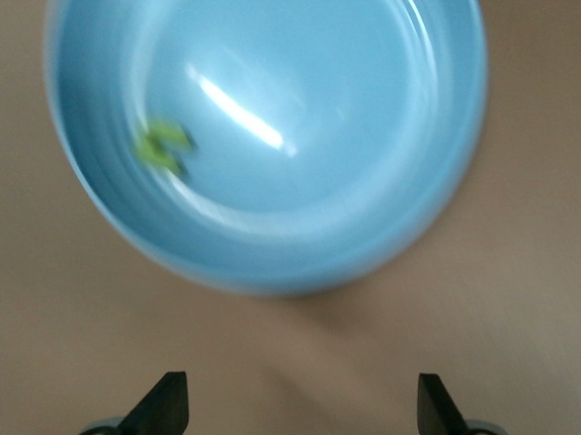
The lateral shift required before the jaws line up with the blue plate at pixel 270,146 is 0.018 m to the left.
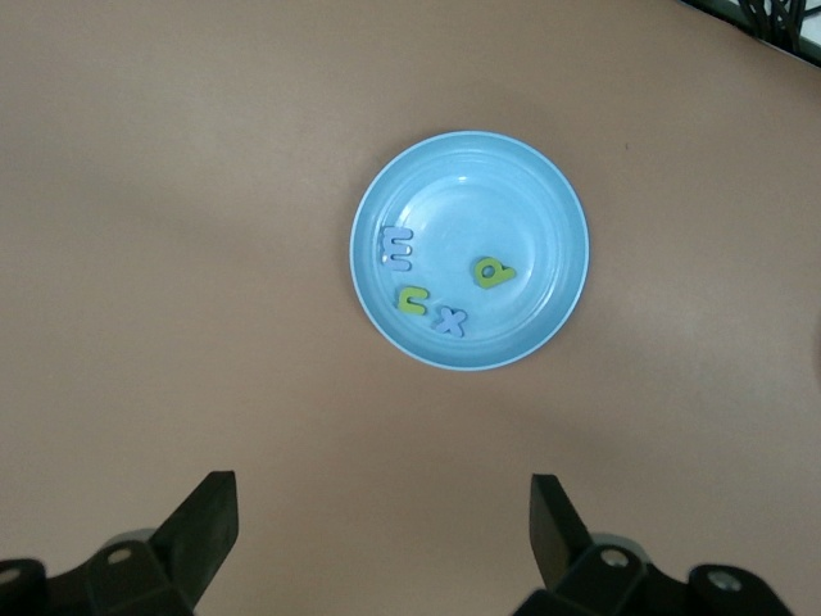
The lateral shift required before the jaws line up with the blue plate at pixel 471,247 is 0.060 m to the right.
